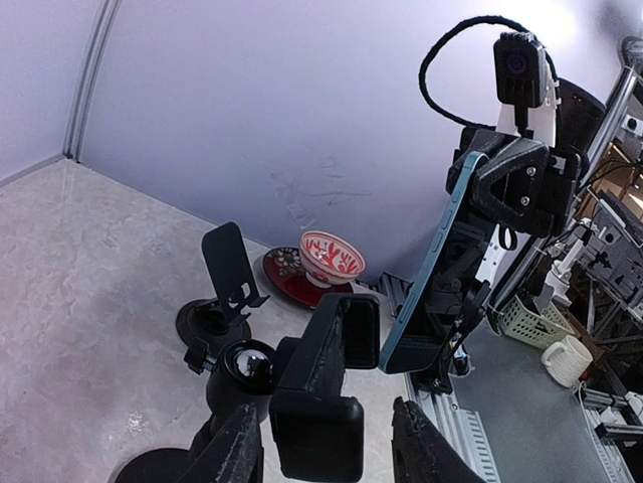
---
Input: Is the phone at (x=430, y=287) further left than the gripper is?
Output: nope
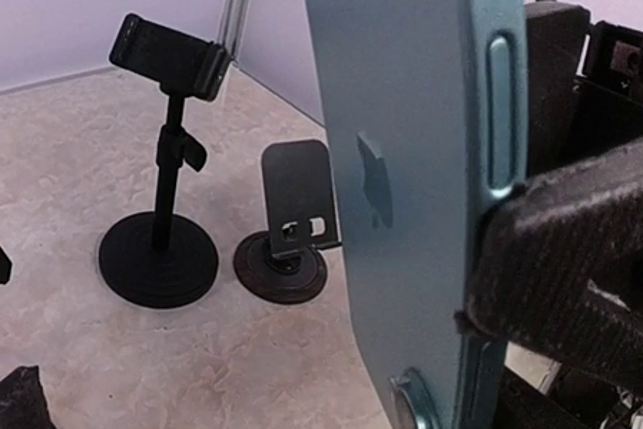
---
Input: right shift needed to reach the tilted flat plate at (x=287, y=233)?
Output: yep
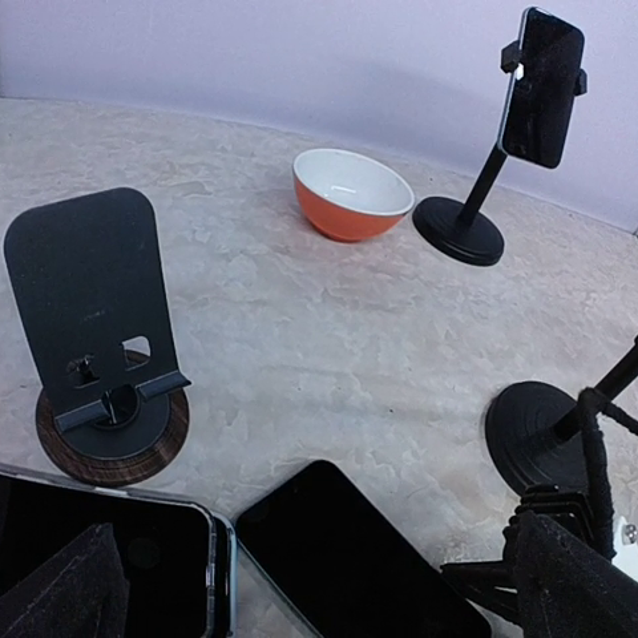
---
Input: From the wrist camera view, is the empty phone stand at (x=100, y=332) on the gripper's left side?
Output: yep
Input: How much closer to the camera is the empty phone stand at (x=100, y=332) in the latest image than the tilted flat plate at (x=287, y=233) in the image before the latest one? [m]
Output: 0.239 m
